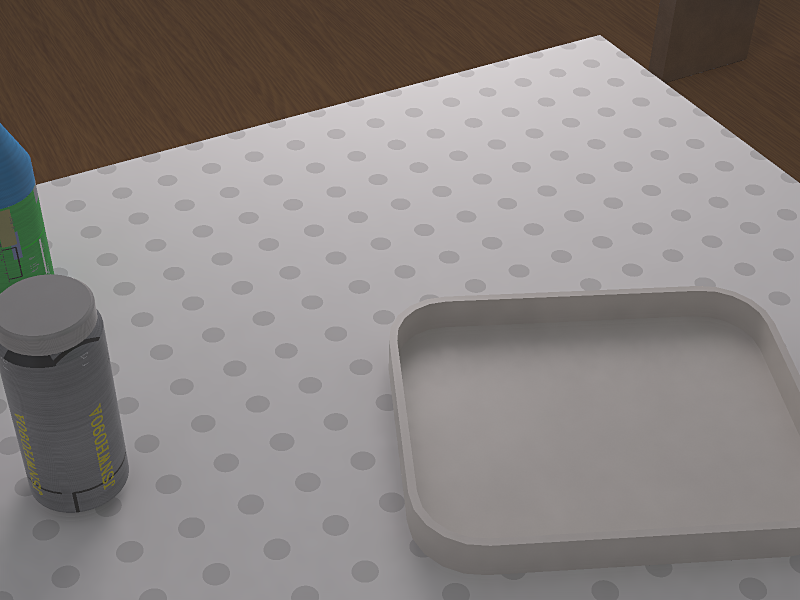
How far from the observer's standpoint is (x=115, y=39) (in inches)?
100.31

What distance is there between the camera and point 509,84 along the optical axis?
1.189 meters

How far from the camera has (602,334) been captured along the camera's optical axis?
91.4 cm

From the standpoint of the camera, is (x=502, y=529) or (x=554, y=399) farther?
(x=554, y=399)

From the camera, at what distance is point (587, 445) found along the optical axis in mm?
829

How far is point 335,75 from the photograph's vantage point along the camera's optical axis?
2457 mm

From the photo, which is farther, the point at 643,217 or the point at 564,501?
the point at 643,217

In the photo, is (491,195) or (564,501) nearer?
(564,501)

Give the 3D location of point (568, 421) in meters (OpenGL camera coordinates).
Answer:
(0.114, -0.083, -0.845)

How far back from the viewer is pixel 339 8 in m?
2.671

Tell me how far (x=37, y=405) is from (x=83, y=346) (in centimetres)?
4.5

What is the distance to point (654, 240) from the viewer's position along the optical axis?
100.7 centimetres

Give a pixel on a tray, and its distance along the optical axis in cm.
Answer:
[596, 429], 84.0 cm

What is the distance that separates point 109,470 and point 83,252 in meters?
0.265

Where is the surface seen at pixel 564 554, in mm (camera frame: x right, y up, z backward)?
(98, -152, -744)

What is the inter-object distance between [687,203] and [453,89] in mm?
261

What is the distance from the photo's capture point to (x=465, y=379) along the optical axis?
2.869 ft

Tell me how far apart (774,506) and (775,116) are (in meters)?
1.722
